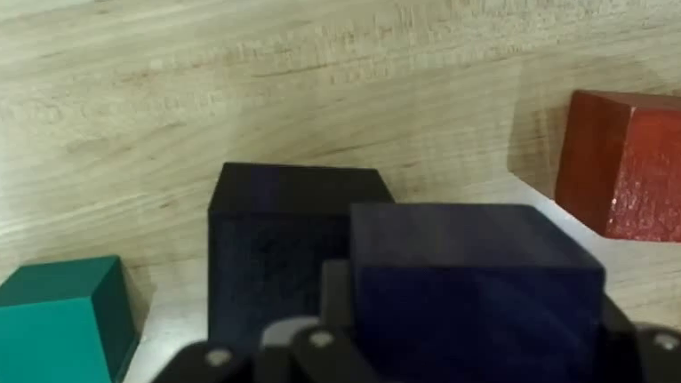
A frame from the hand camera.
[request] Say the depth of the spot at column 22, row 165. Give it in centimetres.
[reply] 27.5 centimetres
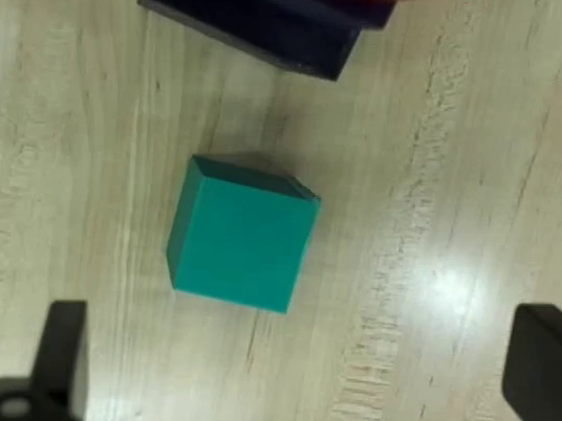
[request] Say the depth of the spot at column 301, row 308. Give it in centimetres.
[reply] 34.2 centimetres
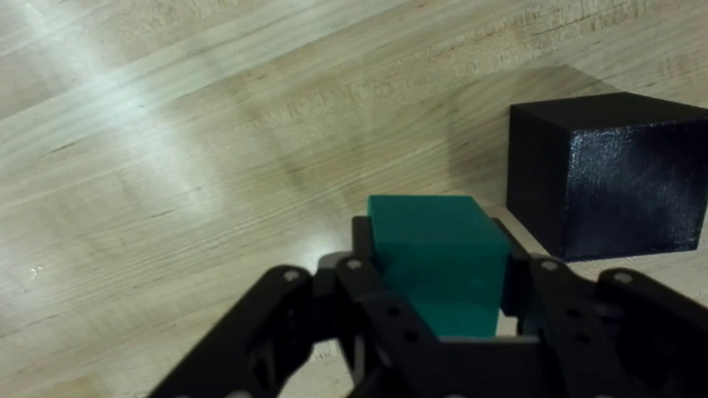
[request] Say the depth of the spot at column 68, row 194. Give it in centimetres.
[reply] 25.3 centimetres
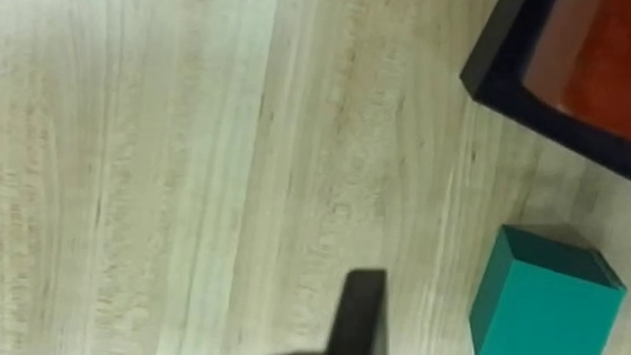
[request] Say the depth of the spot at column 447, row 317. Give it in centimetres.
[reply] 34.7 centimetres
